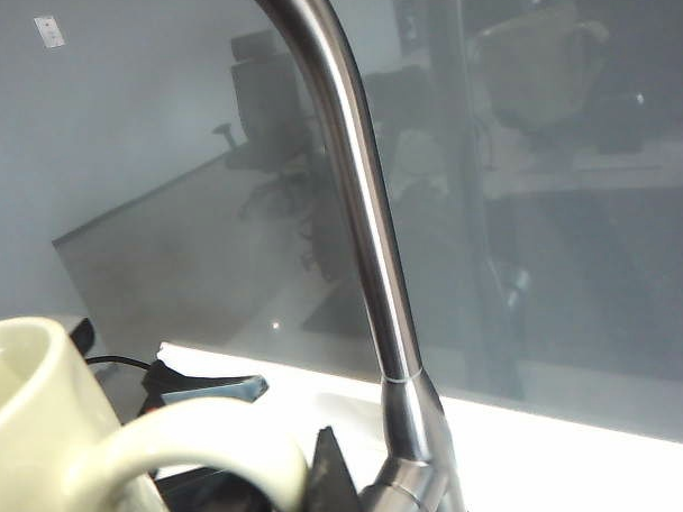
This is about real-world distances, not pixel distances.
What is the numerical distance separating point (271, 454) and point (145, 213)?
15.60 inches

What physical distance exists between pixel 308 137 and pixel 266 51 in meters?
0.056

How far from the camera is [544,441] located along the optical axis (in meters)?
0.343

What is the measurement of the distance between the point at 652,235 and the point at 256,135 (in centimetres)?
23.8

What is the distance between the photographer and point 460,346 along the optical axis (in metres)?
0.353

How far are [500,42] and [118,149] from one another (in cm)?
30.4

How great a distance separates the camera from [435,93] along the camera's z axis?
274 millimetres

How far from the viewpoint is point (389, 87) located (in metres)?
0.282

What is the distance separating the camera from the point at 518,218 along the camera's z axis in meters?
0.286

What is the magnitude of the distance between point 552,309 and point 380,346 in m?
0.105

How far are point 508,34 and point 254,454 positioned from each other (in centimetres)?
23.4

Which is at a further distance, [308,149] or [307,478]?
[308,149]

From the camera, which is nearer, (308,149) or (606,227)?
(606,227)

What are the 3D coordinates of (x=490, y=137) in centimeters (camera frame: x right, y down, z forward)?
(7.9, -6.3, 27.1)

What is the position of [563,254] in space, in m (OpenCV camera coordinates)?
(0.123, -0.001, 0.284)

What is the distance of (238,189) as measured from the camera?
368 millimetres

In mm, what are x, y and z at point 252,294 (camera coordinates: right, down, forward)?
(-75, 32, 428)

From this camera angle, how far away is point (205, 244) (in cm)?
42.1

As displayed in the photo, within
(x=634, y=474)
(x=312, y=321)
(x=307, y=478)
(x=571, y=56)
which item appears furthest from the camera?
(x=312, y=321)

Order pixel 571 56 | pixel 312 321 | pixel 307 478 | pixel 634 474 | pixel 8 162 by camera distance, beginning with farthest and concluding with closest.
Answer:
pixel 8 162 → pixel 312 321 → pixel 634 474 → pixel 571 56 → pixel 307 478

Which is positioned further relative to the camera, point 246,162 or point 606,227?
point 246,162

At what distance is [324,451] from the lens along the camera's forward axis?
0.293 ft

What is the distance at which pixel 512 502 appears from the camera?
364 mm
